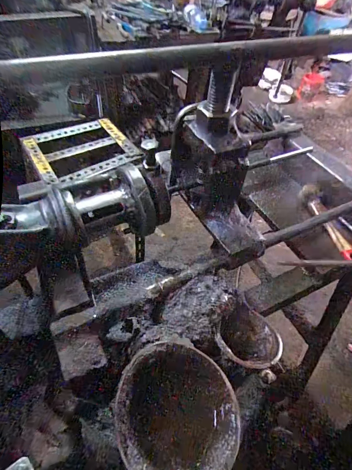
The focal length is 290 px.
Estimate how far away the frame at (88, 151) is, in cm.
76.0
